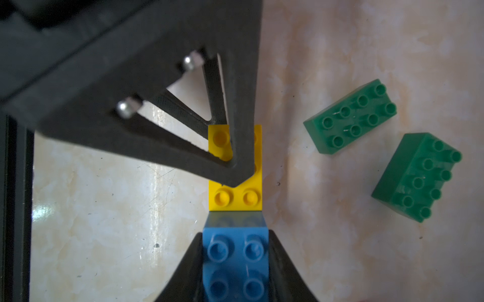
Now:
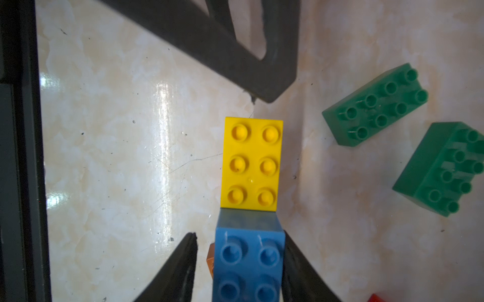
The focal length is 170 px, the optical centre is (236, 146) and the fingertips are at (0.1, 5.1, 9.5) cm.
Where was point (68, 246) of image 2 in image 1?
[50, 252]
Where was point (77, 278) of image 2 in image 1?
[57, 287]
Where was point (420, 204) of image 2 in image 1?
[396, 210]
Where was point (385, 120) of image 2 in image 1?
[358, 130]
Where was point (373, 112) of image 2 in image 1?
[348, 122]
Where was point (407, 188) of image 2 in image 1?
[384, 194]
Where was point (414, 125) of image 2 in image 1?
[389, 136]
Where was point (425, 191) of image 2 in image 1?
[399, 197]
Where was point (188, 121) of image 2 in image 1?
[176, 129]
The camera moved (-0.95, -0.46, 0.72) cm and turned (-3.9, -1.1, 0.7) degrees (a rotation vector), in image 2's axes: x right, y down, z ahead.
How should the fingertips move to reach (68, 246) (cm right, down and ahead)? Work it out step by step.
Match in image 1: (50, 252)
Lens distortion: small
Corrected for the turn = (50, 252) rotated by (3.9, 1.1, -0.7) degrees = (65, 237)
Shift in y = 237 - 246 = -9 px, too small to triangulate
Depth ≈ 15.8 cm
Right of the camera ≈ -15.7 cm
Down from the camera ≈ 8.7 cm
Offset = (right, down, depth) - fingertips = (-15.7, 8.7, 15.8) - (0.1, 5.1, 9.5) = (-15.8, 3.6, 6.3) cm
Would the fingertips close on that exact spot? no
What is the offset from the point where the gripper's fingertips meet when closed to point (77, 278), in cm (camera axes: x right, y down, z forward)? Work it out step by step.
Match in image 1: (57, 287)
Lens distortion: small
Corrected for the turn = (57, 287) rotated by (3.9, 1.1, -0.7) degrees = (74, 268)
Shift in y = 268 - 278 = -10 px
Pixels from centre = 268 - 146 = 122 px
Depth = (focal length · move down - pixels from centre · move ahead) / shift = (170 · (-0.46) - 122 · 0.72) / (-10) = (-78.2 - 87.84) / (-10) = -166.04 / (-10) = 16.6 cm
Right of the camera ≈ -15.6 cm
Down from the camera ≈ 12.1 cm
Offset = (right, down, depth) - fingertips = (-15.6, 12.1, 16.6) - (0.1, 5.1, 9.5) = (-15.7, 7.0, 7.1) cm
Would the fingertips close on that exact spot? no
